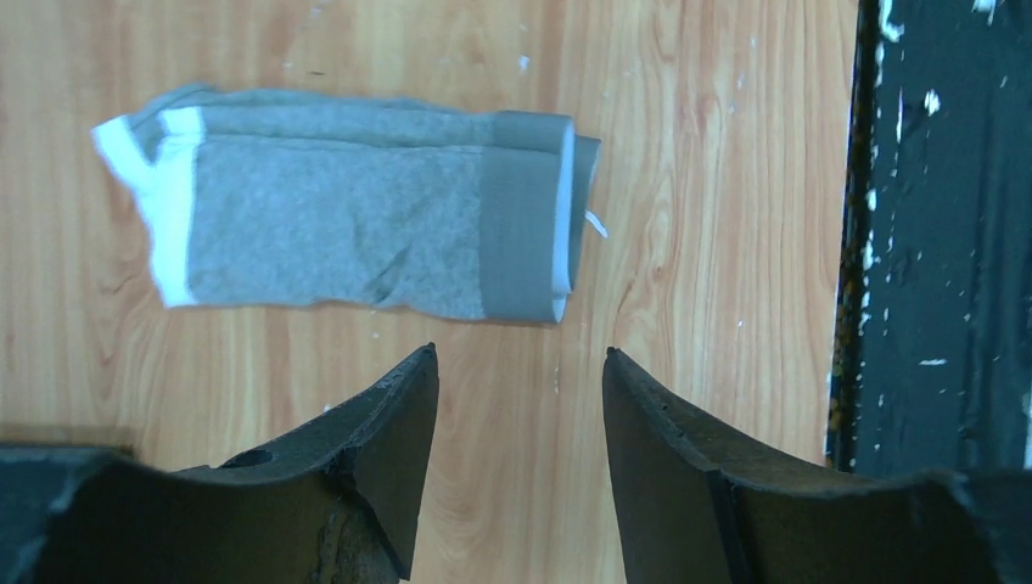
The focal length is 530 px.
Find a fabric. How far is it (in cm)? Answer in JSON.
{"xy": [385, 203], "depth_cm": 22.1}
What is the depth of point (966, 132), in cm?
20.6
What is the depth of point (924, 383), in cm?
21.6
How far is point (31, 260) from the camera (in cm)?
29.8
